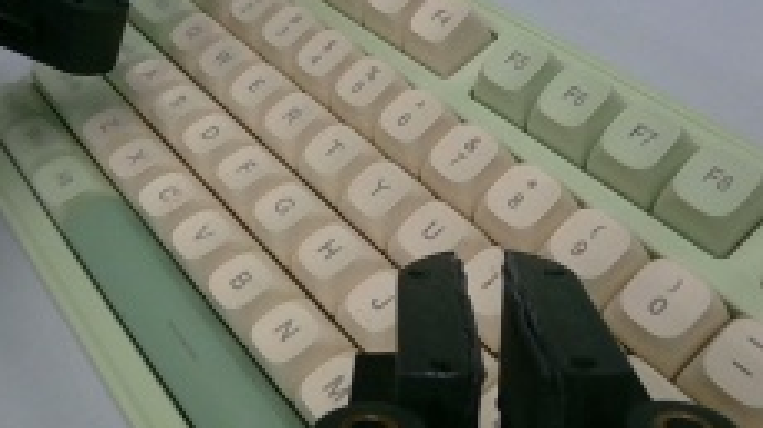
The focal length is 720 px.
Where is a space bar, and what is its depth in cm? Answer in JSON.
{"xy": [250, 426], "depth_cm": 14.5}
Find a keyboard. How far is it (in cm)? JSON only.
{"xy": [336, 124], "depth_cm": 18.6}
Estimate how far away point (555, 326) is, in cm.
8.1
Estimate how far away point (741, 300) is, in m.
0.14
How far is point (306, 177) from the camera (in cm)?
18.3
